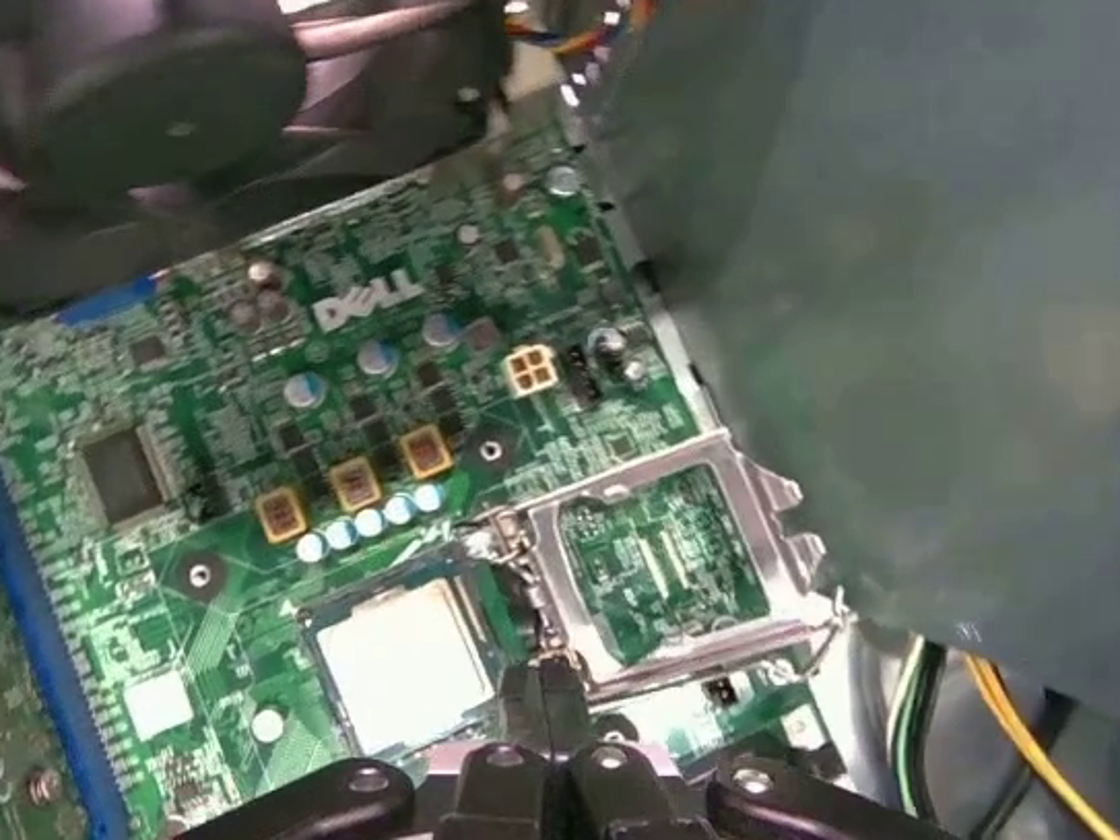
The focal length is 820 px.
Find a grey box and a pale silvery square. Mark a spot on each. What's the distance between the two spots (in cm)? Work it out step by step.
Grey box: pixel (900, 263), depth ≈ 11.5 cm
Pale silvery square: pixel (401, 661), depth ≈ 18.9 cm
Offset across the image ≈ 11.5 cm
Depth offset = 18.9 - 11.5 = 7.4 cm
Total distance = √(offset across the image² + depth offset²) = √(11.5² + 7.4²) = 13.7 cm
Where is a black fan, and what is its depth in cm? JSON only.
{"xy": [139, 98], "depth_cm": 9.6}
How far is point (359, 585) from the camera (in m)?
0.193
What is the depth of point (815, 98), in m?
0.119
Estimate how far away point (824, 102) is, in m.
0.117
